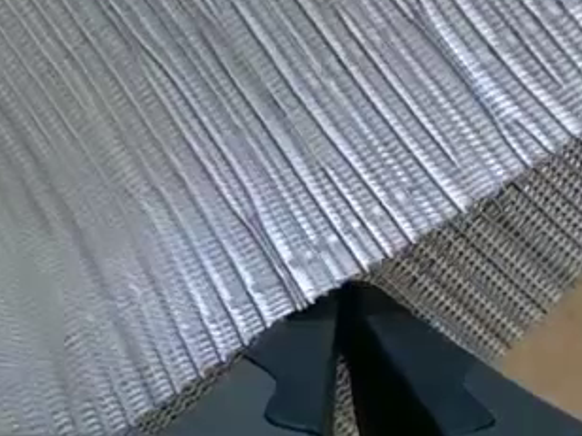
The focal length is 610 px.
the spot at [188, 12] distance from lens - 10.2 cm
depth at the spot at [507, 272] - 9.9 cm
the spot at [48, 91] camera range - 10.5 cm
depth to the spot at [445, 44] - 9.6 cm
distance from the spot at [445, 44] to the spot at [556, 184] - 2.8 cm
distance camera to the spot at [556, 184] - 9.6 cm
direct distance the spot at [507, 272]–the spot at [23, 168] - 8.4 cm
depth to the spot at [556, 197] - 9.6 cm
